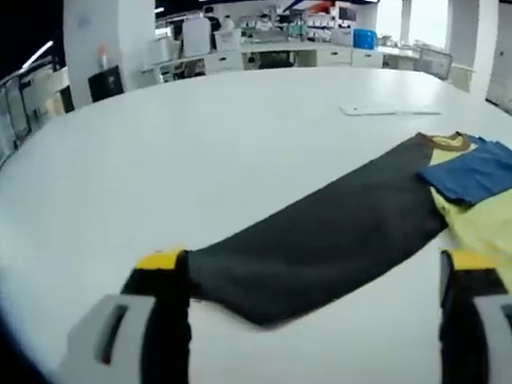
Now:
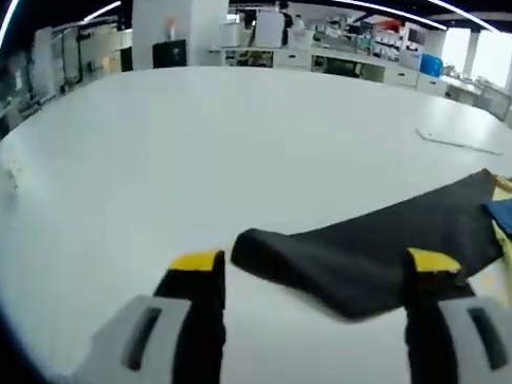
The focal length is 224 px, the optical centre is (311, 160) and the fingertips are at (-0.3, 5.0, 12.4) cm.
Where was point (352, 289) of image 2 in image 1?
[264, 295]
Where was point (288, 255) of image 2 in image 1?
[193, 273]
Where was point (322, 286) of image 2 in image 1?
[230, 297]
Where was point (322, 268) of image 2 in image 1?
[225, 280]
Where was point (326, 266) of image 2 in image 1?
[231, 276]
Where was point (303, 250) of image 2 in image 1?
[211, 263]
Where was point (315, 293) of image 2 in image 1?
[228, 304]
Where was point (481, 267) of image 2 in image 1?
[420, 247]
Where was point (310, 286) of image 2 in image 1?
[221, 298]
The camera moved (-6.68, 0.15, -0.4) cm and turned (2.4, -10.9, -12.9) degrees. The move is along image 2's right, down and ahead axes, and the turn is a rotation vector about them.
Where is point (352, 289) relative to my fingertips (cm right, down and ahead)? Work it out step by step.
In image 1: (264, 295)
Lens distortion: too large to triangulate
Depth by eye ≈ 16.0 cm
Right of the camera ≈ 3.4 cm
Down from the camera ≈ 10.6 cm
From the fingertips = (right, down, depth) - fingertips = (3.4, 10.6, 16.0) - (-0.3, 5.0, 12.4) = (3.7, 5.6, 3.6) cm
Would the fingertips close on that exact spot? no
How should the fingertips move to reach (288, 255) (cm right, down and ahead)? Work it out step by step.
In image 1: (193, 273)
Lens distortion: too large to triangulate
Depth by eye ≈ 16.8 cm
Right of the camera ≈ -1.9 cm
Down from the camera ≈ 7.6 cm
From the fingertips = (right, down, depth) - fingertips = (-1.9, 7.6, 16.8) - (-0.3, 5.0, 12.4) = (-1.6, 2.6, 4.4) cm
Would the fingertips close on that exact spot? no
